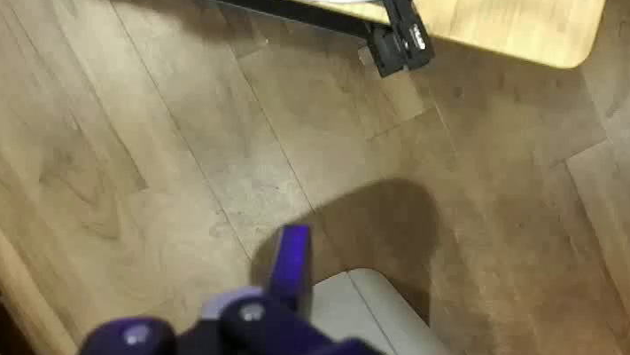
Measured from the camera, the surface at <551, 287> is 1.34 meters away.
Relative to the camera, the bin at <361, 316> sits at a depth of 1.04 meters.
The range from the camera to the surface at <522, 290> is 1.33 meters.
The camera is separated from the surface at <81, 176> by 1.23 meters.
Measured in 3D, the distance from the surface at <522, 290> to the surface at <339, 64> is 0.60 meters.
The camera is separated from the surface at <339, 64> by 1.24 meters.
